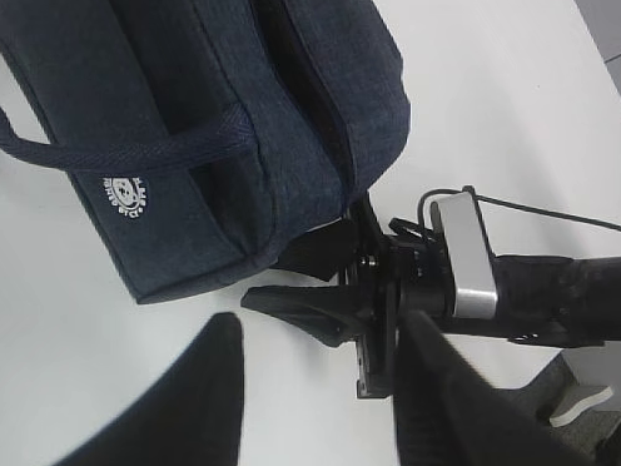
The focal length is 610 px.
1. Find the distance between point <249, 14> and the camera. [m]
approximately 0.297 meters
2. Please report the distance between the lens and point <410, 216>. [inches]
approximately 22.1 inches
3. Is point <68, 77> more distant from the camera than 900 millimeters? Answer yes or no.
no
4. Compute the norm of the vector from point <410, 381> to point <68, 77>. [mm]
approximately 311 millimeters
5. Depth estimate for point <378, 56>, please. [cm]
approximately 33.3 centimeters
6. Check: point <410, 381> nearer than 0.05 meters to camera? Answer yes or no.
no
